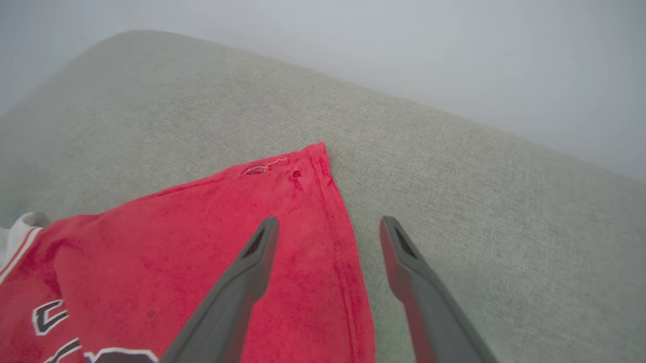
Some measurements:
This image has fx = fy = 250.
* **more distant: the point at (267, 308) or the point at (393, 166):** The point at (393, 166).
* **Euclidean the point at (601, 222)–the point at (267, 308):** 11.5 inches.
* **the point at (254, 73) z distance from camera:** 13.3 inches.
